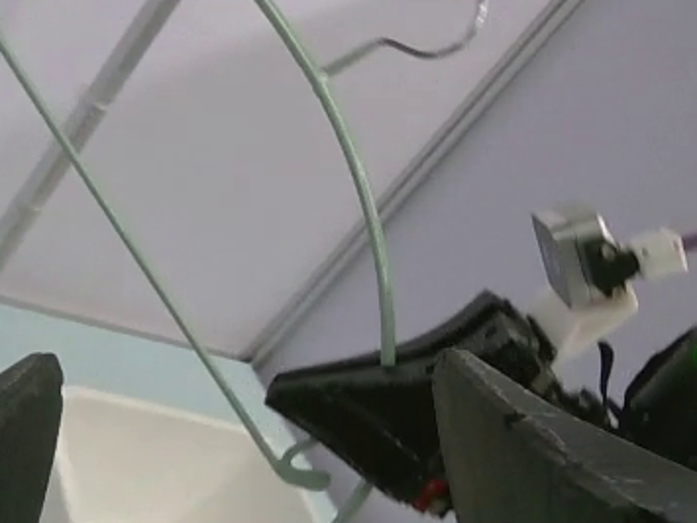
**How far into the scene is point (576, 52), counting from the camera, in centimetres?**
Point (576, 52) sits about 113.1 centimetres away.

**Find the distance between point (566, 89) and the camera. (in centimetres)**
Close to 112.3 centimetres.

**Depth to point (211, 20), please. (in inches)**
About 34.0 inches from the camera.

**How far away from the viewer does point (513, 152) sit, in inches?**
Roughly 45.1 inches from the viewpoint.

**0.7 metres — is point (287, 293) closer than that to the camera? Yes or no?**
No

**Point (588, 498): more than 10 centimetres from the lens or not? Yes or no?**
No

